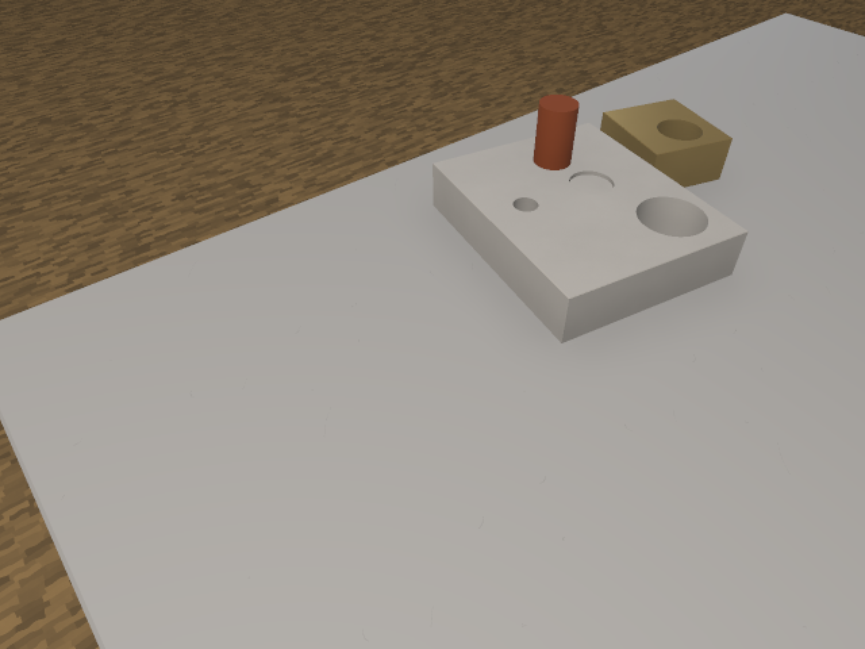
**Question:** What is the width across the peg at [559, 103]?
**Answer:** About 28 mm.

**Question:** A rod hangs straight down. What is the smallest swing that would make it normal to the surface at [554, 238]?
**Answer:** About 0 degrees.

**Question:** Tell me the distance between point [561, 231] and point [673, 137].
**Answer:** About 196 mm.

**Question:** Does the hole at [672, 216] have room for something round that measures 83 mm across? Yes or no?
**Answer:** No.

